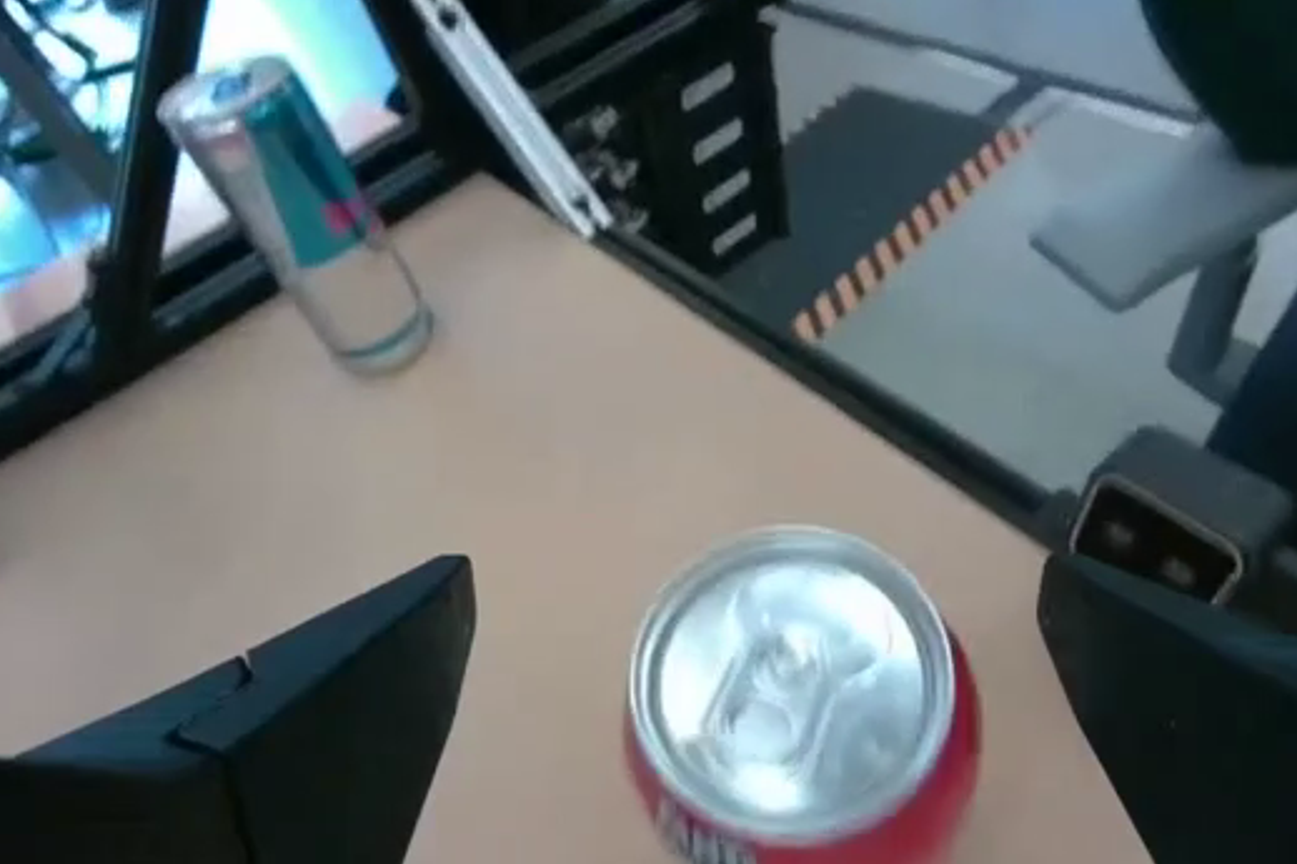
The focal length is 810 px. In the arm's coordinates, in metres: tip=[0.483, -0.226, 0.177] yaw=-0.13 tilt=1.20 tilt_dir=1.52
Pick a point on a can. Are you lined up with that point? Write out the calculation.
Can: pixel (802, 702)
Going straight down, the gripper lands at: (787, 709)
Error right in the image ≈ 0.003 m
Error up in the image ≈ 0.000 m
Image right, in the arm's axes = (cos(yaw), sin(yaw)) = (cos(-0.13), sin(-0.13)) = (0.992, -0.130)
Image up, in the arm's axes = (-sin(yaw), cos(yaw)) = (0.130, 0.992)
Move = error right * image right + error up * image up = 0.003 * (0.992, -0.130) + 0.000 * (0.130, 0.992) = (0.003, 0.000) m
Target = tip + move = (0.483, -0.226) + (0.003, 0.000) = (0.486, -0.226) m
Length of the move = sqrt(0.003^2 + 0.000^2) = 0.003 m
Lined up (within 0.02 m)? 0.003 < 0.02, so yes
